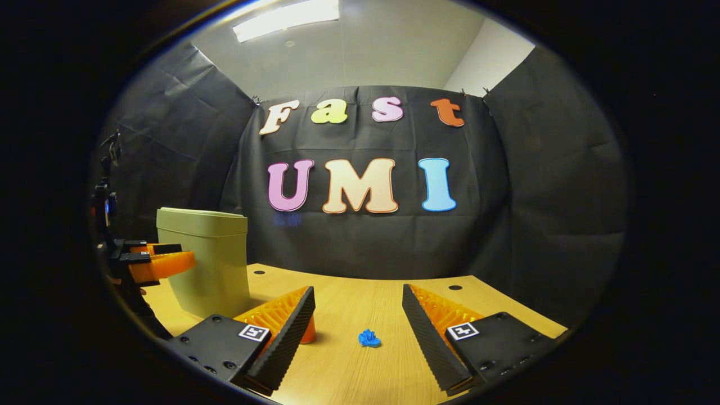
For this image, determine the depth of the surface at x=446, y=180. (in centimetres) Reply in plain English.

The z-distance from the camera to the surface at x=446, y=180 is 77.2 cm.

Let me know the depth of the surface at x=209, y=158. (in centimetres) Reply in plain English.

The surface at x=209, y=158 sits 82.3 cm from the camera.

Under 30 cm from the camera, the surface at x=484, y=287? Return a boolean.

False

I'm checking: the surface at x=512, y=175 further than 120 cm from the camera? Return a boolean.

False

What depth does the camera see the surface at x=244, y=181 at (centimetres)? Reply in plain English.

Along the camera's viewing axis, the surface at x=244, y=181 is 99.8 cm out.

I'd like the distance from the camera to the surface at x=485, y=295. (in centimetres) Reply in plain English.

From the lens, the surface at x=485, y=295 is about 49.3 cm away.

